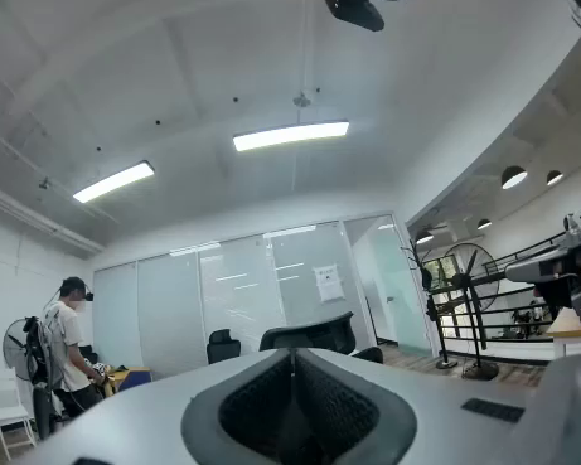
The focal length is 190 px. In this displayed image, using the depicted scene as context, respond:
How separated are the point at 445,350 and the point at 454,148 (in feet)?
7.776

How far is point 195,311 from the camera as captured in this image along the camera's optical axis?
7.038ft

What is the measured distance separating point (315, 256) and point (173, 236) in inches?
82.35

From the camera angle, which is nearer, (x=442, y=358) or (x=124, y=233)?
(x=442, y=358)

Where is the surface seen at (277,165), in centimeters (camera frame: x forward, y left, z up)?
(301.2, 20.3, 107.8)

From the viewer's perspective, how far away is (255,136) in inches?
67.59

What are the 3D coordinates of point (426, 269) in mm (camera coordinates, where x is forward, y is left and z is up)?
(2045, -1713, -423)

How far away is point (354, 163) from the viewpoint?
304.3cm

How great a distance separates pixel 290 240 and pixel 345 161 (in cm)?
161.0

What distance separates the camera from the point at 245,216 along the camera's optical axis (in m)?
2.728

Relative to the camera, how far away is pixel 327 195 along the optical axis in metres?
2.883

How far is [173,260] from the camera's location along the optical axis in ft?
7.954

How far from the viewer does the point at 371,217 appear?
2774 millimetres

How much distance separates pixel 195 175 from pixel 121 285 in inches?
80.05

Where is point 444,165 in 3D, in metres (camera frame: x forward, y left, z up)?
(1.829, -1.776, 0.832)

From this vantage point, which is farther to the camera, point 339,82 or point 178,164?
point 178,164

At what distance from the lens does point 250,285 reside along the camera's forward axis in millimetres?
2329

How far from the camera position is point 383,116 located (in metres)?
2.513

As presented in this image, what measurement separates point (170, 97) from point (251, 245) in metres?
2.106

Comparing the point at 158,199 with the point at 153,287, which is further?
the point at 158,199

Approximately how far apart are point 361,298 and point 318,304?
58.4 cm
